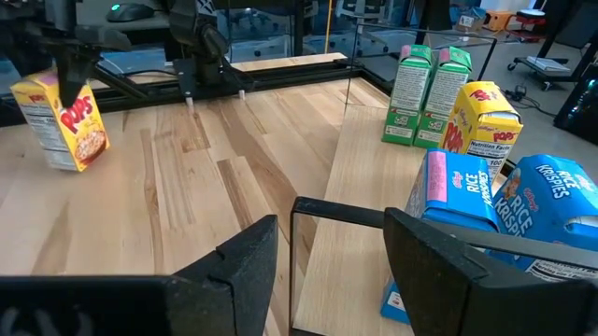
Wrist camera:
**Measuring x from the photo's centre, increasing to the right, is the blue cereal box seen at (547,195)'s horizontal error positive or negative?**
Positive

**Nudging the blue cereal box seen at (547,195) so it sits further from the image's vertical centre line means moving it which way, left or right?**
Right

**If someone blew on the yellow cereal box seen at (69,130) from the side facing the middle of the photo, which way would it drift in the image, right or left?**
Left

